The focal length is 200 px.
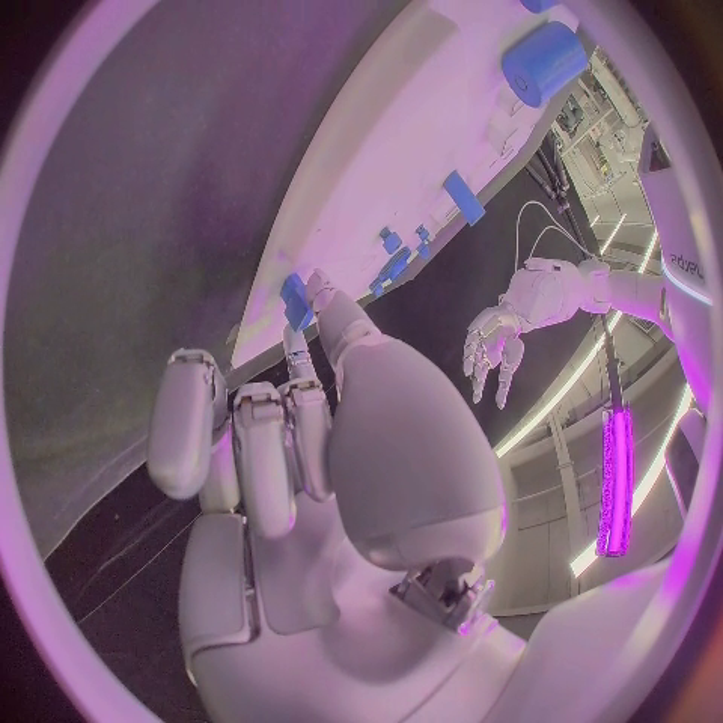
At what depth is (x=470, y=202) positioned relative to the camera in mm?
118

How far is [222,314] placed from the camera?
98 mm

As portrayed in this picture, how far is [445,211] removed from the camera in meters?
0.23

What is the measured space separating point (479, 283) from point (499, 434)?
2.998 feet

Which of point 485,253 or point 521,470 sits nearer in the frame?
point 485,253

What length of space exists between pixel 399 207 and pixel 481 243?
768mm

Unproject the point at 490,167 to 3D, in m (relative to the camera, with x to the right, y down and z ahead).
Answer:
(0.173, -0.200, 0.183)

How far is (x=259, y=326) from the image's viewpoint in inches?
5.65

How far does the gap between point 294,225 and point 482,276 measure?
85.7cm

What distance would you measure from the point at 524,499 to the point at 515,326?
2.92 meters

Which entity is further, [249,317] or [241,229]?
[249,317]

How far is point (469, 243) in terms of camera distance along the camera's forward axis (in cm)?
67.3

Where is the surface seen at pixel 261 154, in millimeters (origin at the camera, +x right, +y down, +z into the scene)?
(-29, -52, 47)

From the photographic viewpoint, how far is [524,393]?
1.04 meters

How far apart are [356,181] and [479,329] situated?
29.2 cm

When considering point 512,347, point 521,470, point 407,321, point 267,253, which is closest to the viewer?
point 267,253

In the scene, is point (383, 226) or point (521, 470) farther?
point (521, 470)

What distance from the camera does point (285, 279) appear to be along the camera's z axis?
110 mm

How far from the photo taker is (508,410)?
42.95 inches

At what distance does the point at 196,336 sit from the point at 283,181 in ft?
0.26

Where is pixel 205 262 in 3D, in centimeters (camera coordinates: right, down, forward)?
(-5.8, -3.1, 6.3)

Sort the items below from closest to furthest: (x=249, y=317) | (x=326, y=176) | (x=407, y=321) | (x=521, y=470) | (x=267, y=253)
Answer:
1. (x=326, y=176)
2. (x=267, y=253)
3. (x=249, y=317)
4. (x=407, y=321)
5. (x=521, y=470)

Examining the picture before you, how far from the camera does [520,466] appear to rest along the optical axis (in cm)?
223.8
